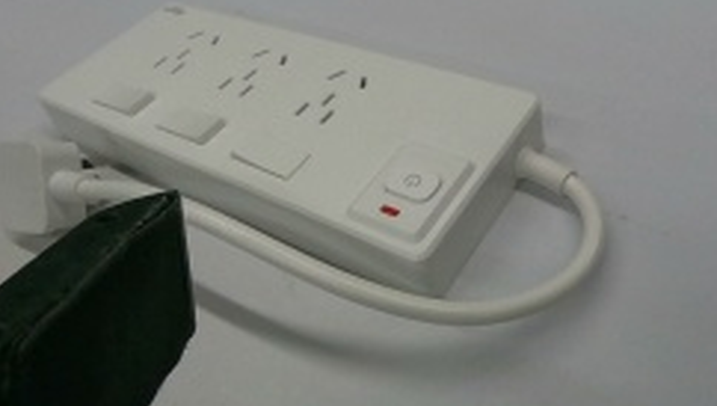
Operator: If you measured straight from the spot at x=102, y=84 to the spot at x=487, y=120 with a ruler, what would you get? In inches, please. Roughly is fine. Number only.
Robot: 7
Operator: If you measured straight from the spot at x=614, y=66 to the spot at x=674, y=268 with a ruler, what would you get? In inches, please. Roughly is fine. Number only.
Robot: 4
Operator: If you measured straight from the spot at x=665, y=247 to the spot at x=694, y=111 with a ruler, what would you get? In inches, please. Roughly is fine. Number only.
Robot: 3
